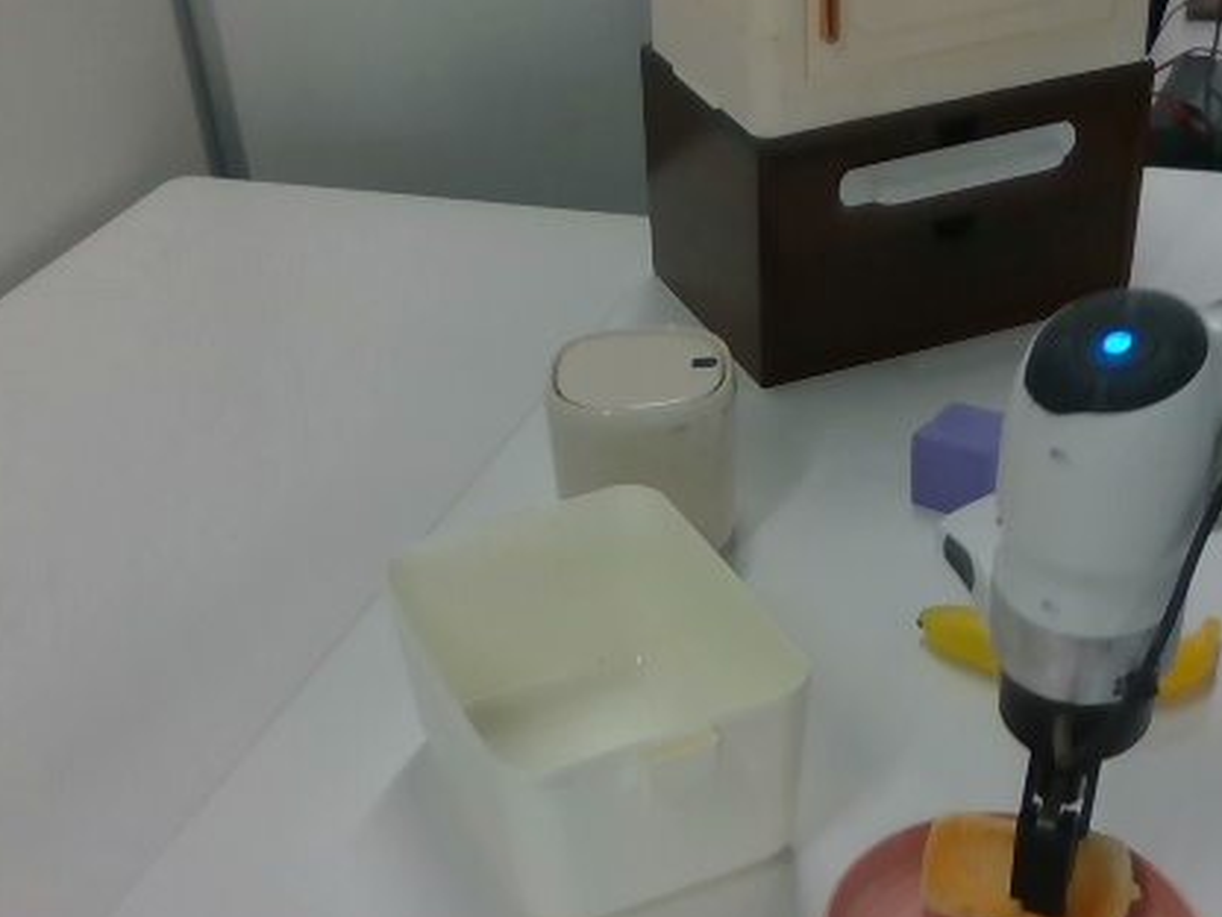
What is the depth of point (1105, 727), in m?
0.841
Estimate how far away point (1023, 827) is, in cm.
86.3
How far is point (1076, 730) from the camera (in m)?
0.844
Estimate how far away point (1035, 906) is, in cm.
93.4
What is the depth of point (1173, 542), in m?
0.746
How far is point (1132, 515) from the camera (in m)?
0.725
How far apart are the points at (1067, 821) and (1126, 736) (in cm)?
4.9
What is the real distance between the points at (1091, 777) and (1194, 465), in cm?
22.0
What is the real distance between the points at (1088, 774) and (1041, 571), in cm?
16.4
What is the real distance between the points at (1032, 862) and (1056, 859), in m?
0.013
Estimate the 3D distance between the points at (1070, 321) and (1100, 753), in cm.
23.0
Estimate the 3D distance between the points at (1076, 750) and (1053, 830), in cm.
4.0
